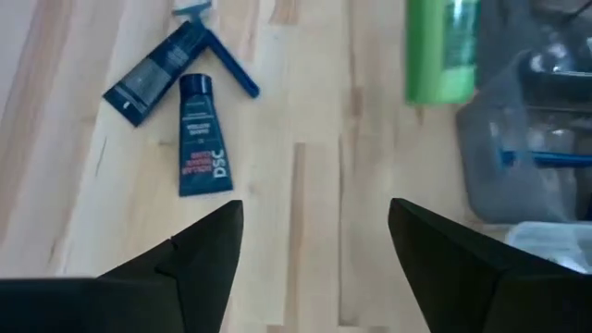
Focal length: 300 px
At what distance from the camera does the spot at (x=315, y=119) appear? Around 291 mm.
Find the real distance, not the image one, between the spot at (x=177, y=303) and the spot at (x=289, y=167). Around 220 mm.
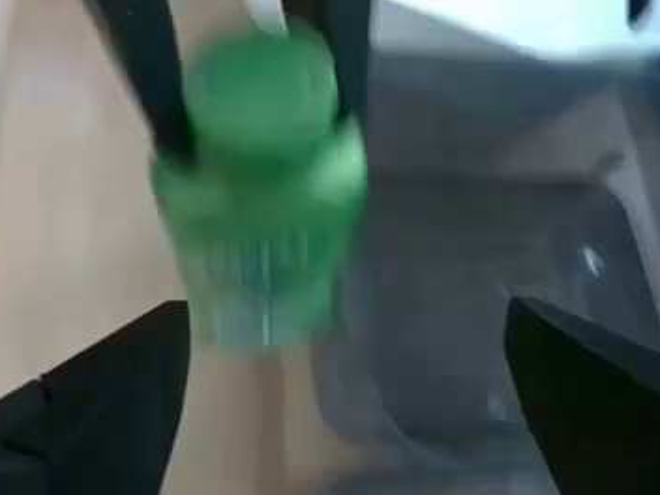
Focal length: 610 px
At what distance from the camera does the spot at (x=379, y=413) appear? Around 254 mm.
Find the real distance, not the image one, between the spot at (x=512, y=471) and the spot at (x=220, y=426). Around 123 mm.
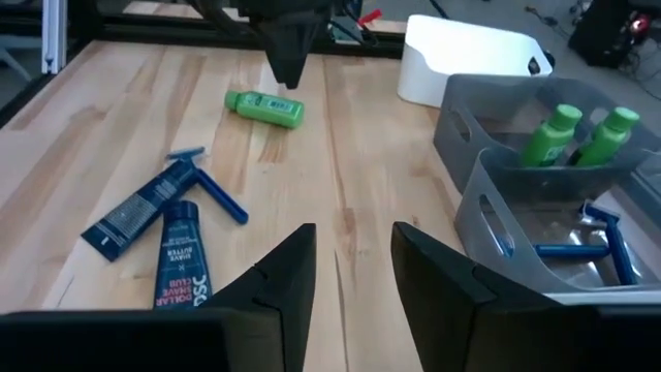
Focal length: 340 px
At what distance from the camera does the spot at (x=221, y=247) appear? Around 295 mm.
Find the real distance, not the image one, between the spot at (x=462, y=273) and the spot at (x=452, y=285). Around 5 mm.
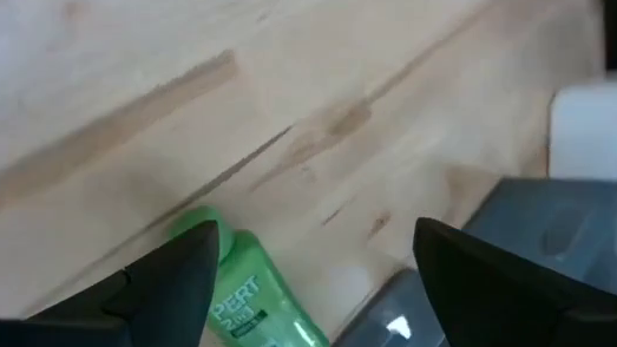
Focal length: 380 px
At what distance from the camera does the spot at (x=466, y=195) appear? Around 291 mm.
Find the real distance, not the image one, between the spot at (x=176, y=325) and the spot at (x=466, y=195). Around 261 mm.
